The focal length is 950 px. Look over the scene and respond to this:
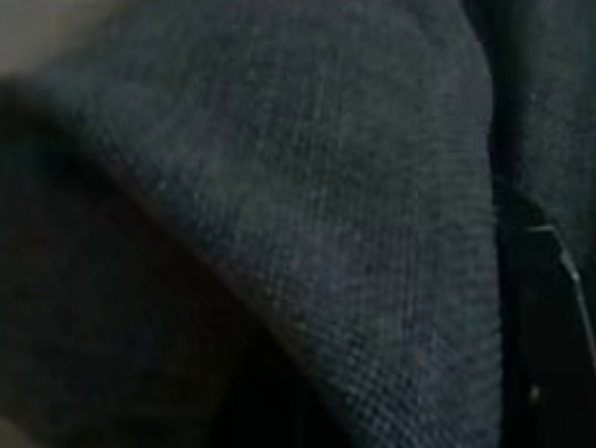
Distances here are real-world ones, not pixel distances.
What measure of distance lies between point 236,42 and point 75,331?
0.093 ft

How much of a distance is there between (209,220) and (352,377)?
1.4 cm

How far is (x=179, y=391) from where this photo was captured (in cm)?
8.5

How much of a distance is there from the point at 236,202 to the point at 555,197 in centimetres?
4.4

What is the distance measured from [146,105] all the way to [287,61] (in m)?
0.012

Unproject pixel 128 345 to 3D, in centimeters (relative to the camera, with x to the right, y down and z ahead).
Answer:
(-1.4, 1.0, 8.3)

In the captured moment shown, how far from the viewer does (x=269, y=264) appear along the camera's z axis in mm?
65

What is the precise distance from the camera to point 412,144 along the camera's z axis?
3.01 inches

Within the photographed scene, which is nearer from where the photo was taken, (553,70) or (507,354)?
(507,354)

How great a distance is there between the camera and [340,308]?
0.065 meters

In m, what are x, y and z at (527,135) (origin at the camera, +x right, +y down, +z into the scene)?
(0.025, -0.010, 0.100)

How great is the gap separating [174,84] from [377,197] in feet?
0.060

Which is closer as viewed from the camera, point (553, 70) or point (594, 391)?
point (594, 391)

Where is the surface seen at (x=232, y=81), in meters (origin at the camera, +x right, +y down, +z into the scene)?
(-0.005, -0.011, 0.074)

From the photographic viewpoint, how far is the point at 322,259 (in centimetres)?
6.6

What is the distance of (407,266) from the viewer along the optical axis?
69 millimetres

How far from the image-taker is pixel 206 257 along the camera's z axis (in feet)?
0.220

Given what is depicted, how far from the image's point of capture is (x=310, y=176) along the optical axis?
70mm

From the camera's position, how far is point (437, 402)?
0.066 m

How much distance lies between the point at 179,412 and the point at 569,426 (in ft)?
0.116
